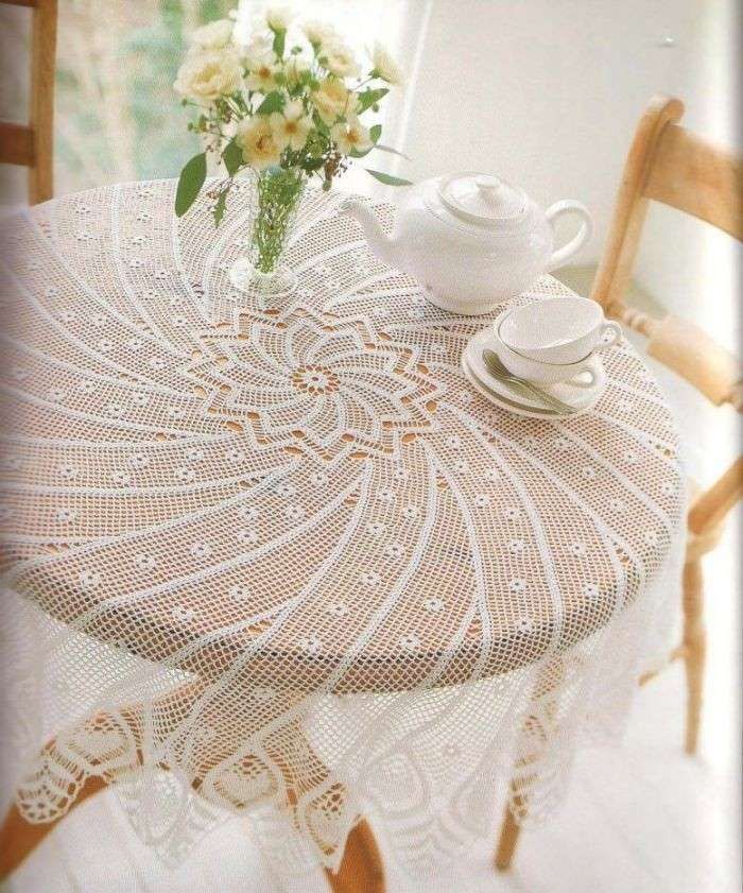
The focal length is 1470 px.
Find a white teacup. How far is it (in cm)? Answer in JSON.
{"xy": [557, 329], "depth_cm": 145.9}
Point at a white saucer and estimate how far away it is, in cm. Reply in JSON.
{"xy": [519, 400], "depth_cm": 141.3}
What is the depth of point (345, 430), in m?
1.38
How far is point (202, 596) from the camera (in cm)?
119.8
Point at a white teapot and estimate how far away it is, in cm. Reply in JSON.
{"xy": [470, 240], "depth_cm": 145.4}
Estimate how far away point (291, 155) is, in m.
1.40
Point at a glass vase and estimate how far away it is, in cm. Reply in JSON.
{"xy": [271, 234], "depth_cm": 147.2}
